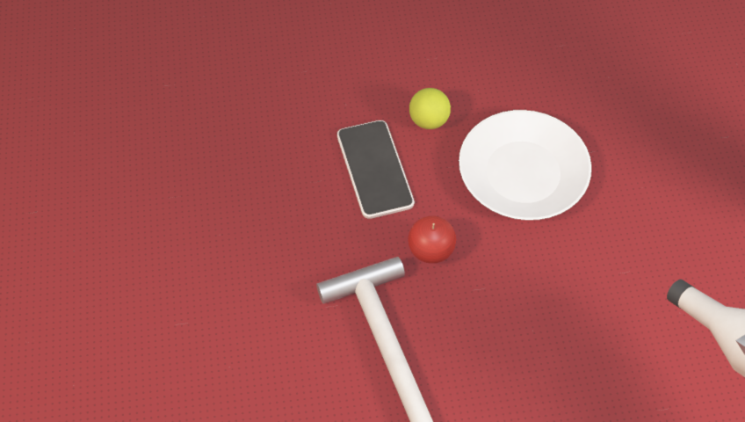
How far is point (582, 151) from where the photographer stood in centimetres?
156.9

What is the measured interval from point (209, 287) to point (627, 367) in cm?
53.4

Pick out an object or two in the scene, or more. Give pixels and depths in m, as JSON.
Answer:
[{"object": "ball", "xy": [430, 108], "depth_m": 1.570}, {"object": "plate", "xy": [524, 164], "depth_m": 1.579}]

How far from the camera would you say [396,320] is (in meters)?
1.460

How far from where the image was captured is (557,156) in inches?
62.38

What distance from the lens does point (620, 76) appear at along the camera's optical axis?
1664mm

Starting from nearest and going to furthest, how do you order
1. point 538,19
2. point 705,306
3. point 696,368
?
point 705,306 < point 696,368 < point 538,19

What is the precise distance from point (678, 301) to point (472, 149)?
14.64 inches

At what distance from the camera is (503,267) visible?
4.921 ft

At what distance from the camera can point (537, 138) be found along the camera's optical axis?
159.8 cm

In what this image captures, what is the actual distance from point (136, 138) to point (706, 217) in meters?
0.781

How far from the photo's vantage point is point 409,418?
1.375m

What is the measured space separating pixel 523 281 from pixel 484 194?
0.131m

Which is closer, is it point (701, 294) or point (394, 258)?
point (701, 294)

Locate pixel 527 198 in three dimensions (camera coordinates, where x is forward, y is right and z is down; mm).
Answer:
(1551, 207, -17)

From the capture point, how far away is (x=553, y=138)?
5.225 ft

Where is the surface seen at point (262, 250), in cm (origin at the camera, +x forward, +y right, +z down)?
(151.2, -14.4, 5.1)

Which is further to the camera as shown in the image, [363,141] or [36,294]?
[363,141]
